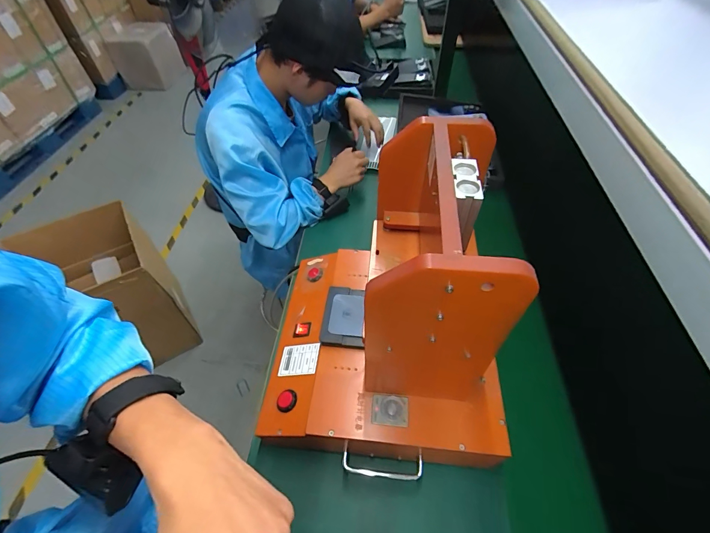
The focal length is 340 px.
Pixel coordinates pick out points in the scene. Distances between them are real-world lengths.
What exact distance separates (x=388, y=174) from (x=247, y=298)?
4.770 ft

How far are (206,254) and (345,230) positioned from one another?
1.20 metres

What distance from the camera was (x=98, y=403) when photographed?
266 mm

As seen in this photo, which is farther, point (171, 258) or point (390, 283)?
point (171, 258)

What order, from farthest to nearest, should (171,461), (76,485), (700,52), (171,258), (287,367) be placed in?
(171,258)
(700,52)
(287,367)
(76,485)
(171,461)

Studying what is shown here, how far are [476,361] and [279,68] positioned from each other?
721 millimetres

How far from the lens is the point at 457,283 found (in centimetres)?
27.5

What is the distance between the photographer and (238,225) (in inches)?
41.25

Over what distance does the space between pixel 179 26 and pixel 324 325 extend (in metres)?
1.37

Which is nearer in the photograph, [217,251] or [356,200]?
[356,200]

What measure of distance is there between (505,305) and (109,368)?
33.5 cm

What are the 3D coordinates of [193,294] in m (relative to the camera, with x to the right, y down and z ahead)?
(-0.826, 0.143, 1.753)

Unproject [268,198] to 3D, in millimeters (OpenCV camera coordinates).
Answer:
(-200, -157, 796)

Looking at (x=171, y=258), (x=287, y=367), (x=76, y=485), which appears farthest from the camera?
(x=171, y=258)

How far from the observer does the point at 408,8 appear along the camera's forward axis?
5.958ft

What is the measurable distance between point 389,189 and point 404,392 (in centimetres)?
28.7

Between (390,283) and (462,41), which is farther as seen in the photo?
(462,41)

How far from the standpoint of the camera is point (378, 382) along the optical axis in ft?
1.53

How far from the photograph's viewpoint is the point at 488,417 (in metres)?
0.46

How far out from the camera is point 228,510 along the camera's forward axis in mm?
228

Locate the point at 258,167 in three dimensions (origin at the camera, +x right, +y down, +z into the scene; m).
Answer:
(-0.220, -0.227, 0.785)

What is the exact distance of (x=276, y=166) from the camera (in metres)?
0.83

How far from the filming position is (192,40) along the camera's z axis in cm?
137.8
